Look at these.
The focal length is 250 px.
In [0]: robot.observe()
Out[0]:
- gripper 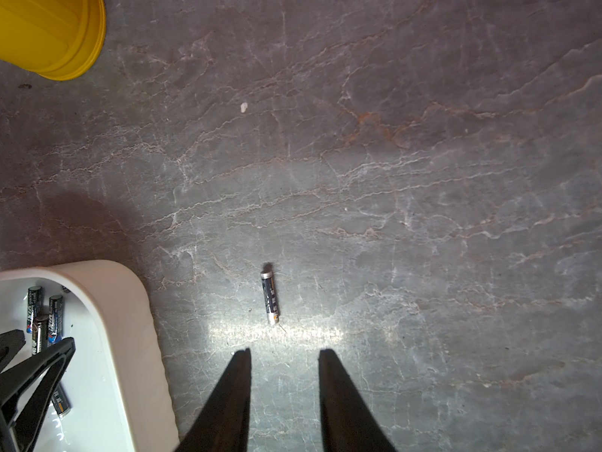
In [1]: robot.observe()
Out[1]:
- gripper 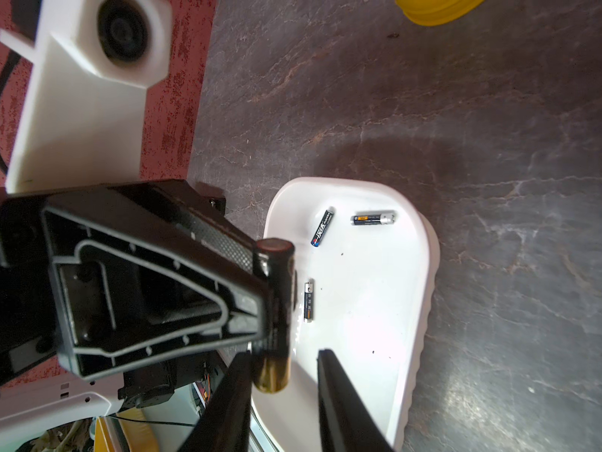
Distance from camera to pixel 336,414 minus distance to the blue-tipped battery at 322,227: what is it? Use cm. Just about -22.6 cm.
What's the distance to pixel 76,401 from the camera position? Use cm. About 30.3 cm from the camera.
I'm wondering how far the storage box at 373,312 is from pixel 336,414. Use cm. Best guess: 20.1 cm.
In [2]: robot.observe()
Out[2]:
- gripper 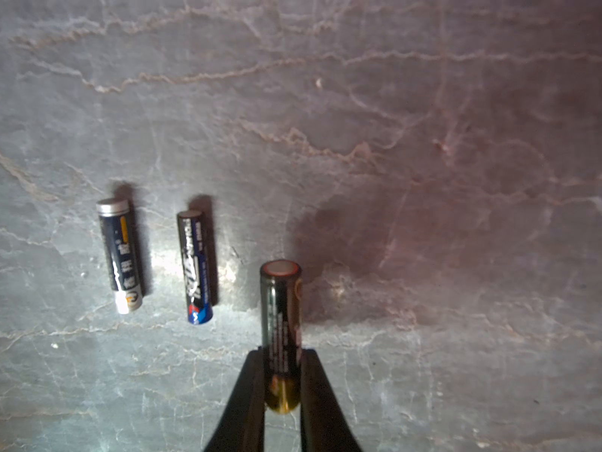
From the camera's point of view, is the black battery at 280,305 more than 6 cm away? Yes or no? yes
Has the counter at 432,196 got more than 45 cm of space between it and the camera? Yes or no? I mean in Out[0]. no
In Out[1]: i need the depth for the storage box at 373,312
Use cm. I'd say 25.5 cm.
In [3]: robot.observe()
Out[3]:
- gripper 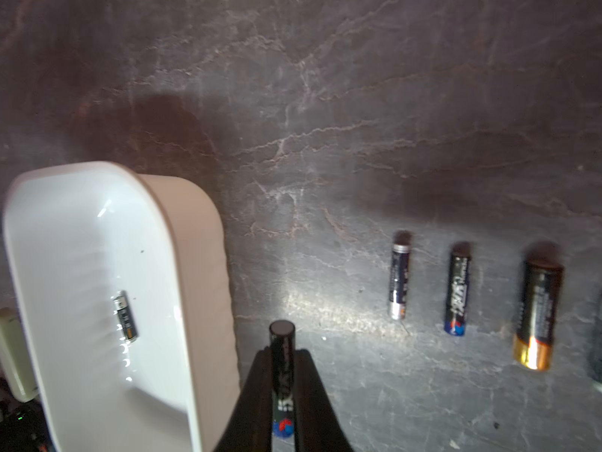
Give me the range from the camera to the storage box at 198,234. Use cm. Its depth is about 14.4 cm.
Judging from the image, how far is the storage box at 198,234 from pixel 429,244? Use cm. Best guess: 13.3 cm.
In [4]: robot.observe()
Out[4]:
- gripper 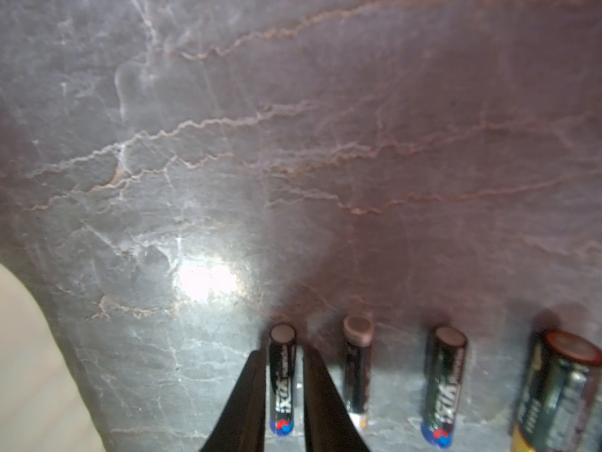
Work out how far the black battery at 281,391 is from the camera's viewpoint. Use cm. It's 9.2 cm away.
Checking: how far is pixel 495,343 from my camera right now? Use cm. 9.3 cm, roughly.
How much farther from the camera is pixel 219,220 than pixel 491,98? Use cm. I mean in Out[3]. Just about 4.6 cm.
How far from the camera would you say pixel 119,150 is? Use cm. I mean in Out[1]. 11.2 cm or so.
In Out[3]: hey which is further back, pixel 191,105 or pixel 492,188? Looks like pixel 191,105.
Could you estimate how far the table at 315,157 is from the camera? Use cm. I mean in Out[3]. 16.0 cm from the camera.
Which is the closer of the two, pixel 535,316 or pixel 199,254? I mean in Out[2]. Looks like pixel 199,254.
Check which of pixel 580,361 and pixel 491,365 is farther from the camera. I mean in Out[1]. Farther: pixel 491,365
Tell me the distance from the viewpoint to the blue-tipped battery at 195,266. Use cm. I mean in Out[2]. 9.1 cm from the camera.
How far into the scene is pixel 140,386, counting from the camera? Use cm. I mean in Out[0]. I'd estimate 18.7 cm.
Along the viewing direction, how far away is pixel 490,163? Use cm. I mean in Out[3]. Depth: 13.6 cm.
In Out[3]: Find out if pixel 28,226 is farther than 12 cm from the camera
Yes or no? yes
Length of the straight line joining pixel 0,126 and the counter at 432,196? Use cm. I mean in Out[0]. Around 38.5 cm.
